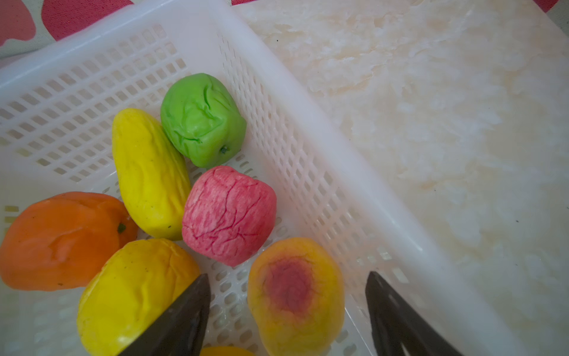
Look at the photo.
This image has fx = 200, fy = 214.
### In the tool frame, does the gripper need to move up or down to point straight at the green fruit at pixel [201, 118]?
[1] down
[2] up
[2]

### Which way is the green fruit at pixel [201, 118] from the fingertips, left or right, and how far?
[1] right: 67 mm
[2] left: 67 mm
[2]

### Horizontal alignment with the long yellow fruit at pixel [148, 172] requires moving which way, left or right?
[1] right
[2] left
[2]

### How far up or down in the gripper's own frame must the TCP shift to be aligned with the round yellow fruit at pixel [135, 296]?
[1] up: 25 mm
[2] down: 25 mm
[2]

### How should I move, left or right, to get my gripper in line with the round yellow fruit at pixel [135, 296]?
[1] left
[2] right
[1]

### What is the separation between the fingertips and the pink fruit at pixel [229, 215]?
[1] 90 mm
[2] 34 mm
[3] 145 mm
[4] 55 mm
[4]

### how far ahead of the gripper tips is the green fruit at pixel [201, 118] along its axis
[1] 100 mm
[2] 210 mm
[1]

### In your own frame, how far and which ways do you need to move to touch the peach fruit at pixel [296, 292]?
right: 6 mm, down: 18 mm, forward: 7 mm

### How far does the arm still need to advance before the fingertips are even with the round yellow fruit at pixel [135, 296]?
11 mm

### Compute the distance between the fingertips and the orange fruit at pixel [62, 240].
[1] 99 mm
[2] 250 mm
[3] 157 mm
[3]

